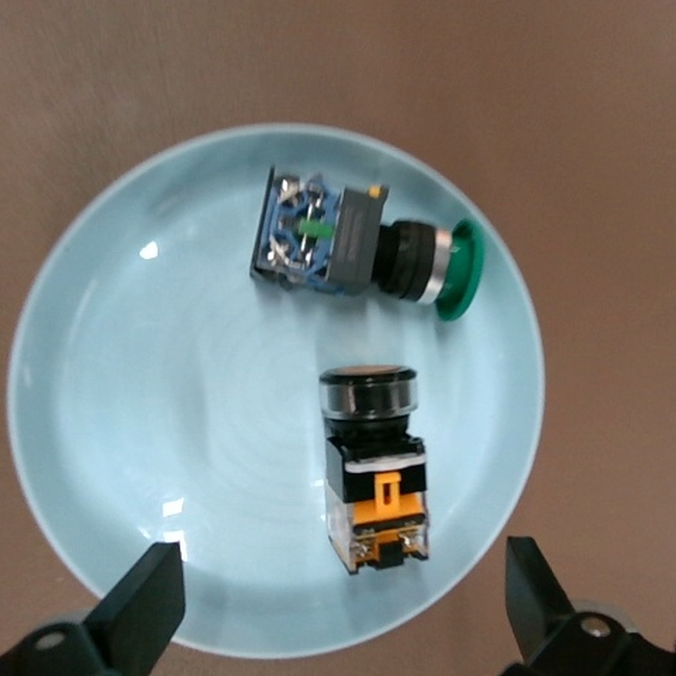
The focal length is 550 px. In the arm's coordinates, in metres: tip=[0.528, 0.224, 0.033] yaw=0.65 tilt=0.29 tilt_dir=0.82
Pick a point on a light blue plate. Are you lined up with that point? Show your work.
Light blue plate: at (166, 416)
Where the gripper would land: (336, 530)
Error right in the picture ≈ -0.054 m
Error up in the picture ≈ 0.037 m
Picture right, in the arm's axes = (cos(yaw), sin(yaw)) = (cos(0.65), sin(0.65)) = (0.796, 0.605)
Picture up, in the arm's axes = (-sin(yaw), cos(yaw)) = (-0.605, 0.796)
Move = error right × picture right + error up × picture up = -0.054 × (0.796, 0.605) + 0.037 × (-0.605, 0.796) = (-0.065, -0.003) m
New position = tip + move = (0.528, 0.224) + (-0.065, -0.003) = (0.463, 0.221) m
Length of the move = √((-0.065)² + (-0.003)²) = 0.065 m
Lined up (within 0.02 m)? 0.065 ≥ 0.02, so no
